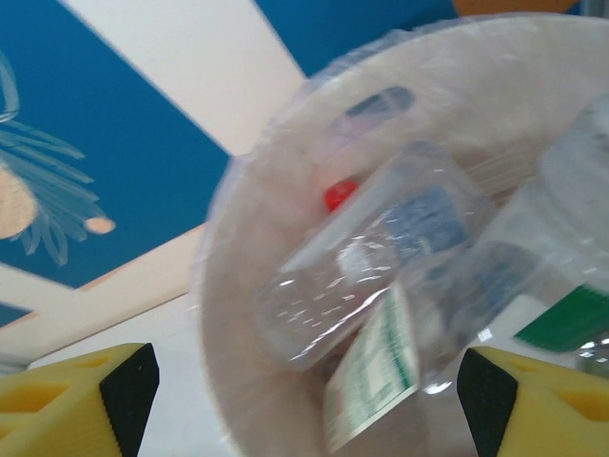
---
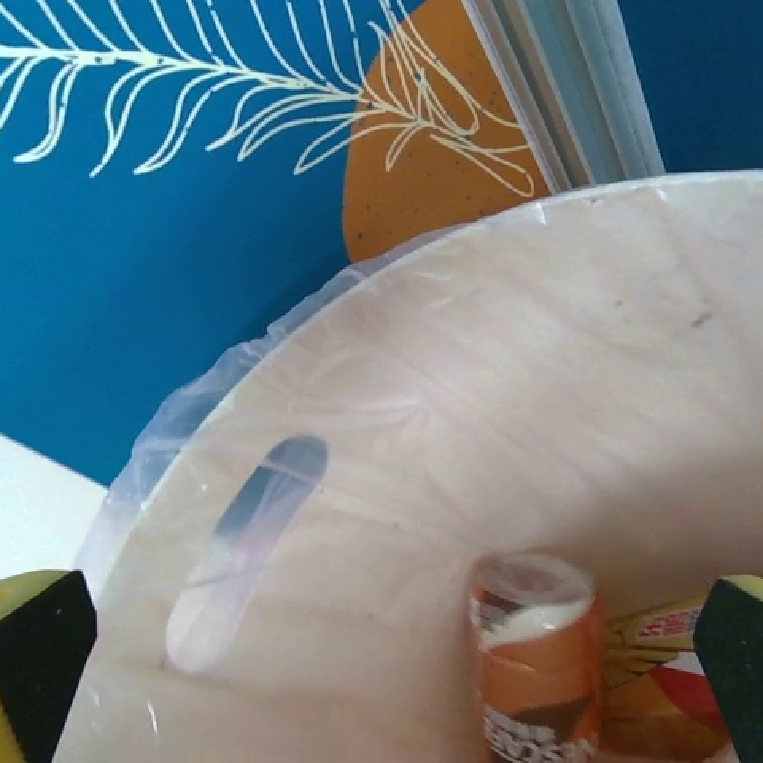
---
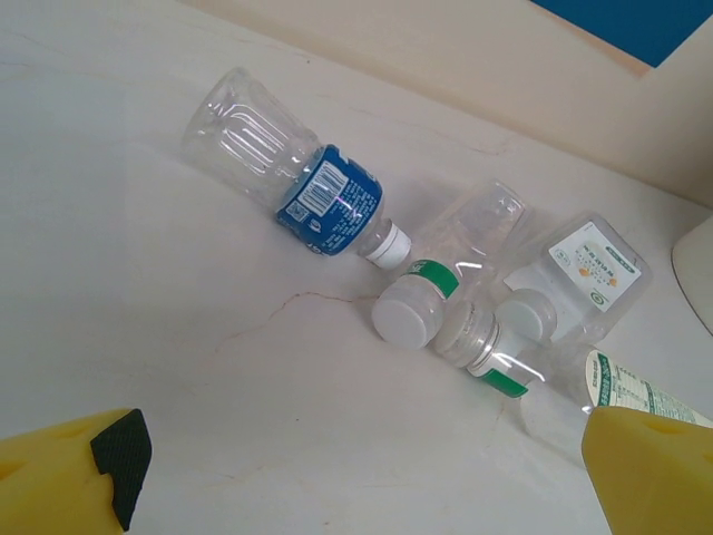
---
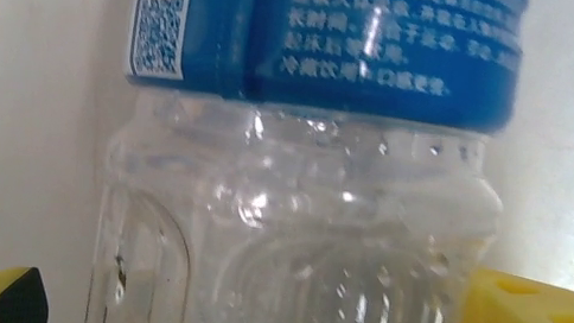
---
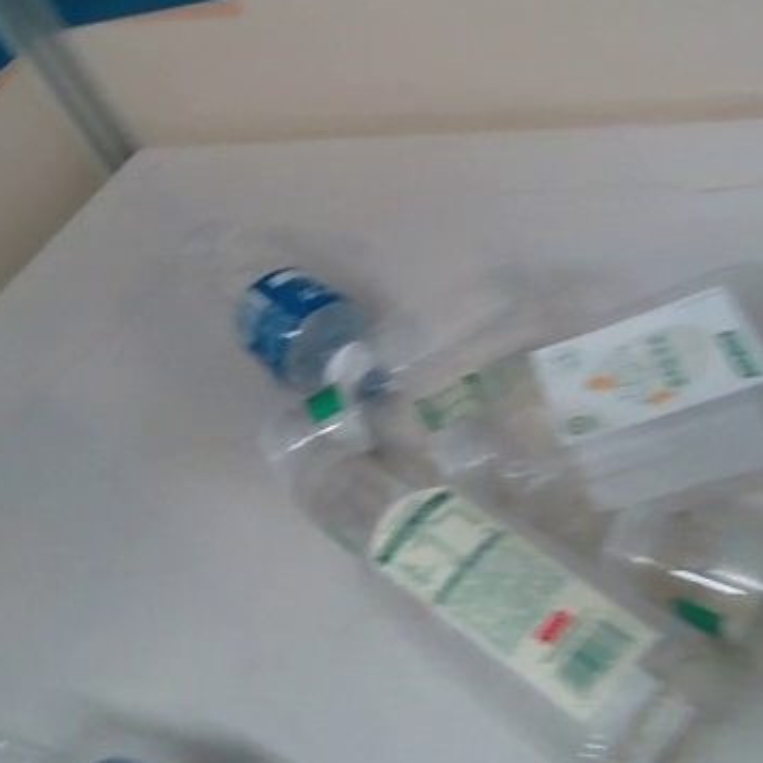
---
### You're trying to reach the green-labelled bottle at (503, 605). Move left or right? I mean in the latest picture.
right

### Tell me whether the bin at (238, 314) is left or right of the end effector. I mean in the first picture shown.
left

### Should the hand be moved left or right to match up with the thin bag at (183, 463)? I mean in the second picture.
left

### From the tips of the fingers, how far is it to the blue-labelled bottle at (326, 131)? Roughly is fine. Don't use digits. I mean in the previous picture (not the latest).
four centimetres

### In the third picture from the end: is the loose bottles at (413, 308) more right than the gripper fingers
yes

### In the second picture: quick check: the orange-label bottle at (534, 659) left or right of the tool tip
right

